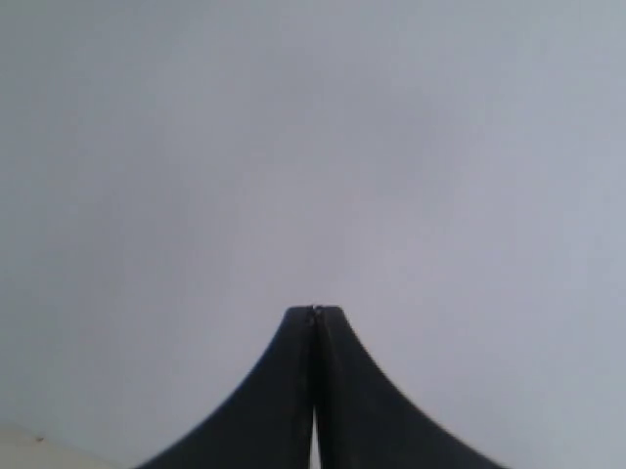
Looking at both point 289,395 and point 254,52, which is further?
point 254,52

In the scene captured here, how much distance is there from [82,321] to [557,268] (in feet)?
1.814

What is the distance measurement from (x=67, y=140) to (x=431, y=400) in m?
0.515

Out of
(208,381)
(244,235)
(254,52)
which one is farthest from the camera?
(208,381)

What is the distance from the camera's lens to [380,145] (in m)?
0.516

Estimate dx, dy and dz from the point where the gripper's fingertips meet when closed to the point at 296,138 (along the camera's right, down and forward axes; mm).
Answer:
(-18, -112, 399)

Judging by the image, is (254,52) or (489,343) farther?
(489,343)

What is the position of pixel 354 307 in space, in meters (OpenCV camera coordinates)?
(0.050, 0.110, 0.560)

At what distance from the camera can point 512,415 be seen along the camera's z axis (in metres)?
0.581

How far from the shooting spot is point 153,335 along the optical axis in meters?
0.582

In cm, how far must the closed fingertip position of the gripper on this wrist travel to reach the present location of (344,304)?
44.8

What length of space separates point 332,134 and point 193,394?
14.16 inches

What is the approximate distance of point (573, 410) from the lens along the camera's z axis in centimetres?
57.5

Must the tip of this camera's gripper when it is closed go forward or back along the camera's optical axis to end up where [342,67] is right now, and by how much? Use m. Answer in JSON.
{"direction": "forward", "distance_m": 0.381}

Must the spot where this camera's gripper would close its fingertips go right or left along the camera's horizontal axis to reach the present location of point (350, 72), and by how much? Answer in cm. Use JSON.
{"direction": "right", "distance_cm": 3.9}

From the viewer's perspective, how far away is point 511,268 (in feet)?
1.774

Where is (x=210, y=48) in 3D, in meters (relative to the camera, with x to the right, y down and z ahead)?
(-0.105, -0.171, 0.503)

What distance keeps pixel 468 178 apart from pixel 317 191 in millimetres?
163

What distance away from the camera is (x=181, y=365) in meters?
0.589

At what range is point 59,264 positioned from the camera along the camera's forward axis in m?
0.568

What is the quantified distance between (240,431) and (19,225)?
0.592 m

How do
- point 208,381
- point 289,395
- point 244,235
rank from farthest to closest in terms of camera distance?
point 208,381
point 244,235
point 289,395

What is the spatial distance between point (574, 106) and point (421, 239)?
20.6cm

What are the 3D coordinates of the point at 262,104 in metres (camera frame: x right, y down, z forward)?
(-0.052, -0.116, 0.513)

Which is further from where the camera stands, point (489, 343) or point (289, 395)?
point (489, 343)

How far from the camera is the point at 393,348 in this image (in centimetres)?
56.8

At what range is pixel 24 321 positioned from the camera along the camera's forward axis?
0.587m
